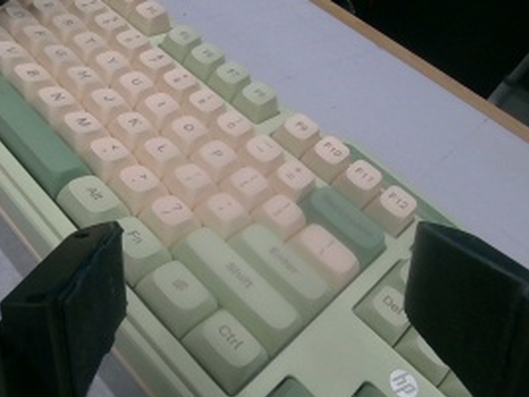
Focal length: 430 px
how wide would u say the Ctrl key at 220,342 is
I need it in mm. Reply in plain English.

Looks like 21mm.

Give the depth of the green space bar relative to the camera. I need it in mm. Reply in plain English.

It's about 162mm away.

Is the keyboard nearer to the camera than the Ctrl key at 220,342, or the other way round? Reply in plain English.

Closer: the Ctrl key

